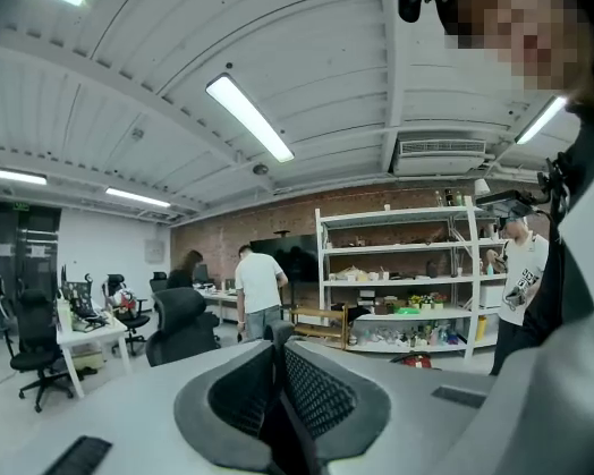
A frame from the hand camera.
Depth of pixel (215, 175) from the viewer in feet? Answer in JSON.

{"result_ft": 8.7}

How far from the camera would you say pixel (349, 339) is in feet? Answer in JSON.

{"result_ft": 6.9}

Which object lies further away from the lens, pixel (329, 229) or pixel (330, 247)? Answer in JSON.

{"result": "pixel (329, 229)"}

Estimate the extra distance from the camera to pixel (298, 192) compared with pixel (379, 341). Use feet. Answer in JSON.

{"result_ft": 3.7}

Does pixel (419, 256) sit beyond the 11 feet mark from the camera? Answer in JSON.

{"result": false}

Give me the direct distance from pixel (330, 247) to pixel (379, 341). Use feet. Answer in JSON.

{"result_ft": 4.9}

